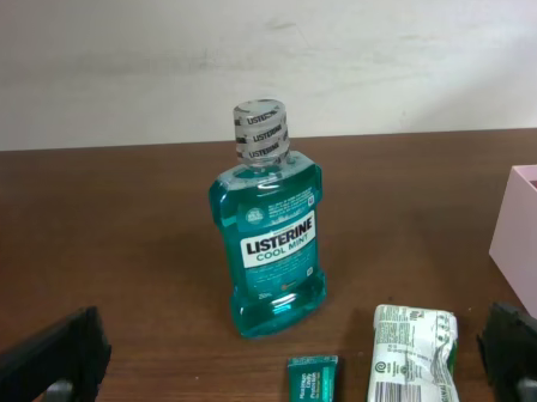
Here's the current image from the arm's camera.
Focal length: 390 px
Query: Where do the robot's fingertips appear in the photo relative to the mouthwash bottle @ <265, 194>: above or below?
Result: below
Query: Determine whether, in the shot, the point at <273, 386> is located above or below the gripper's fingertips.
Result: below
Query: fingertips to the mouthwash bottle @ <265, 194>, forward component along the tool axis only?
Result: 141 millimetres
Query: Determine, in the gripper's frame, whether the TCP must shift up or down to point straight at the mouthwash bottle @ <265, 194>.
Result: down
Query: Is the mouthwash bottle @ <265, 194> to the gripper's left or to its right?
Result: left
